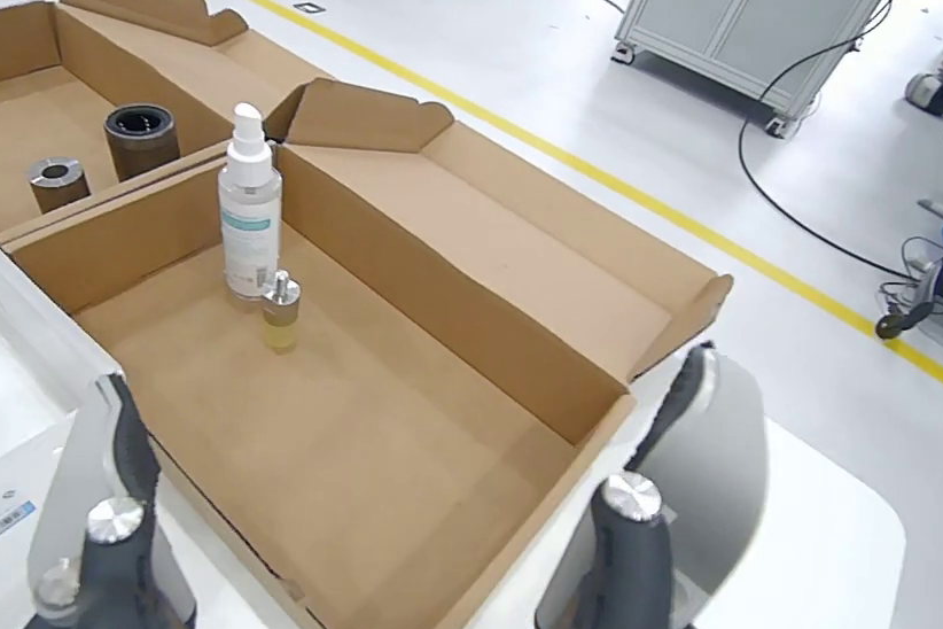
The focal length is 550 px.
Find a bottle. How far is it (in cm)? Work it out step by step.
Position in the image: (250, 211)
Edges: (218, 202), (281, 202)
Size in pixels = 281 - 218 = 63 px
True size ≈ 4.0 cm
Depth = focal length · true size / size in pixels = 550 · 4.0 / 63 = 34.9 cm
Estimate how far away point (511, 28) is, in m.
2.74
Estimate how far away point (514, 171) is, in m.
0.57
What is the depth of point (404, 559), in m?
0.31
